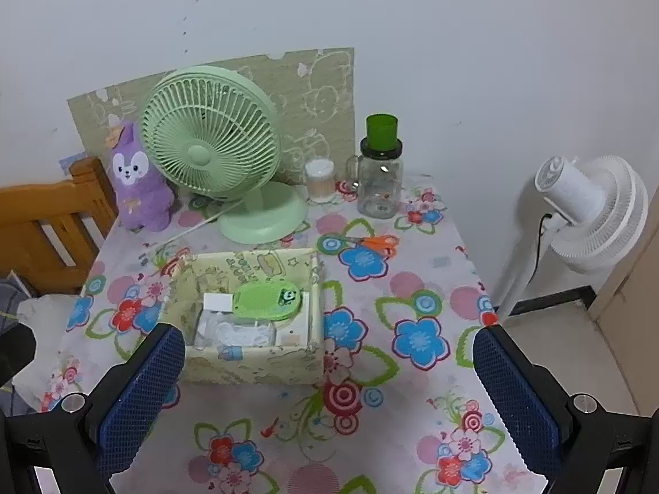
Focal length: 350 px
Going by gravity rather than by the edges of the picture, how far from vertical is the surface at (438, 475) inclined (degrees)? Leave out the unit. 90
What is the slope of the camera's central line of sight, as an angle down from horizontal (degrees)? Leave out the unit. 45
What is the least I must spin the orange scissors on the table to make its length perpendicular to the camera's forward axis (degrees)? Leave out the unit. 20
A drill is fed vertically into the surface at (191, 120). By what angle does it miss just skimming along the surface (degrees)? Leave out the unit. 4
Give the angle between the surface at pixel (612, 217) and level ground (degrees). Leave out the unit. 58
